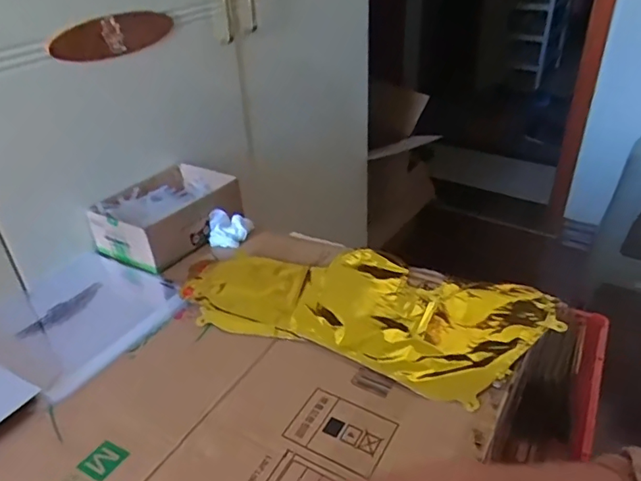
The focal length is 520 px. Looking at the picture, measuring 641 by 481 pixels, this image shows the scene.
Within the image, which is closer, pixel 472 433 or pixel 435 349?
pixel 472 433

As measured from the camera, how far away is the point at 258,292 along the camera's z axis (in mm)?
648

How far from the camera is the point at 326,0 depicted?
4.296 ft

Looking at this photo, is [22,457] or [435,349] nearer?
[22,457]

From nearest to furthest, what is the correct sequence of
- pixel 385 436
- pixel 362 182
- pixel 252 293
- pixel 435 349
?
pixel 385 436
pixel 435 349
pixel 252 293
pixel 362 182

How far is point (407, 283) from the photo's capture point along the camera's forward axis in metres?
0.674

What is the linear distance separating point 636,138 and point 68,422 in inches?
85.13

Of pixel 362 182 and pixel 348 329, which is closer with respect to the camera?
pixel 348 329

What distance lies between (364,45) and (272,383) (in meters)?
1.060

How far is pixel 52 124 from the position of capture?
897mm

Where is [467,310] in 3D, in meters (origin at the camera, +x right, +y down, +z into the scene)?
(0.173, 0.083, 0.610)

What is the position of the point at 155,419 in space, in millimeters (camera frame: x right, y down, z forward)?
(-159, 174, 507)

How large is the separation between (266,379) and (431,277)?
270mm

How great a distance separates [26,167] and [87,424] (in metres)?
0.564

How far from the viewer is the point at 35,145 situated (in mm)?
897

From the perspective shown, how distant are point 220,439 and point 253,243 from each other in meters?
0.352

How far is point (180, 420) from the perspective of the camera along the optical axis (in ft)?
1.661

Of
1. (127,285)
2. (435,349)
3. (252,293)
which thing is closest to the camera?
(435,349)

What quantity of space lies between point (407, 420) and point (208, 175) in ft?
1.715

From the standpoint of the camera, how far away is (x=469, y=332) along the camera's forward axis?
58.2 centimetres

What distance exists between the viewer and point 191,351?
0.586m

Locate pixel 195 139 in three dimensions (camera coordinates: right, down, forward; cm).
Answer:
(-24.8, -19.9, 105.2)

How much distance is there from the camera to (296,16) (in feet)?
4.382
